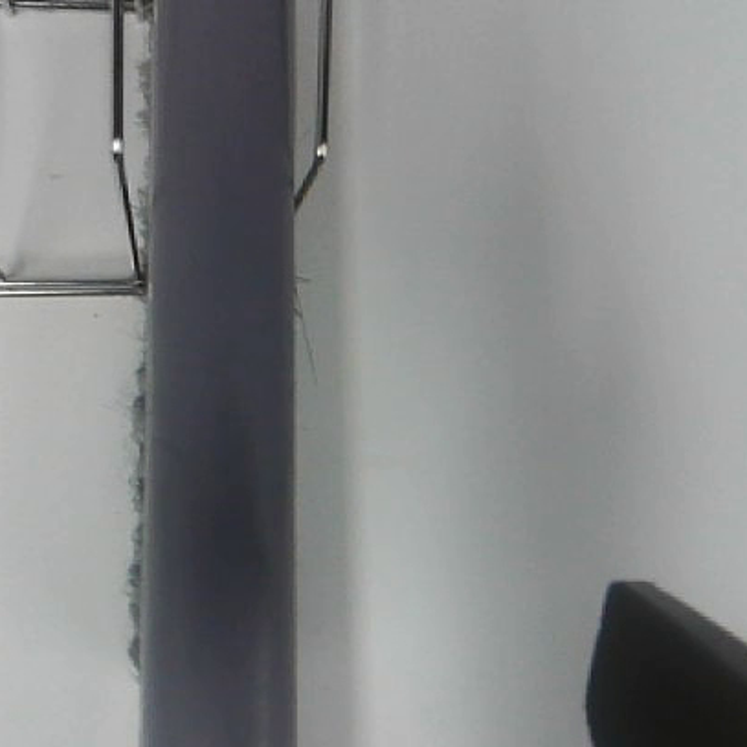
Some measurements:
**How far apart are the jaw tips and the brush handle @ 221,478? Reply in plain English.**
From the fingertips, the distance to the brush handle @ 221,478 comes to 0.050 m.

